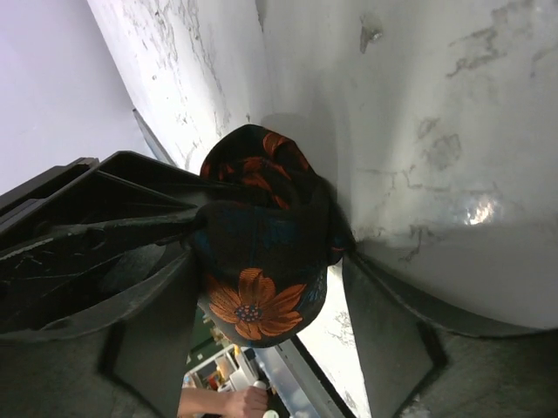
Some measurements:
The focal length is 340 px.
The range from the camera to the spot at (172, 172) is 17.4cm.
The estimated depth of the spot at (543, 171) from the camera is 6.3cm.
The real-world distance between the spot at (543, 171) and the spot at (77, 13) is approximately 75.1cm.
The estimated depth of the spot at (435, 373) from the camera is 6.4cm.
